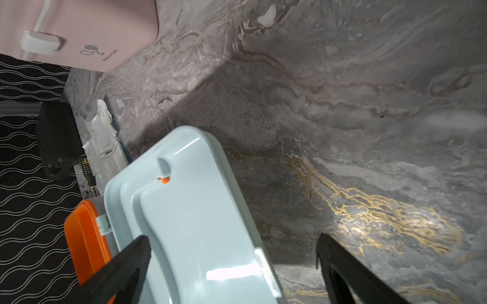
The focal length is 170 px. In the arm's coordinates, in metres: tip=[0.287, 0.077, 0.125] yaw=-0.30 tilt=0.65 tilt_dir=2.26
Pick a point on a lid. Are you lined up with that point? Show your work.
Lid: at (210, 264)
Going straight down, the gripper lands at: (292, 185)
Error right in the picture ≈ -0.049 m
Error up in the picture ≈ -0.056 m
Picture right, in the arm's axes = (cos(yaw), sin(yaw)) = (cos(-0.30), sin(-0.30)) = (0.955, -0.296)
Picture up, in the arm's axes = (-sin(yaw), cos(yaw)) = (0.296, 0.955)
Move = error right × picture right + error up × picture up = -0.049 × (0.955, -0.296) + (-0.056) × (0.296, 0.955) = (-0.063, -0.039) m
New position = tip + move = (0.287, 0.077) + (-0.063, -0.039) = (0.224, 0.038) m
Length of the move = √((-0.063)² + (-0.039)²) = 0.074 m
Lined up (within 0.02 m)? 0.074 ≥ 0.02, so no
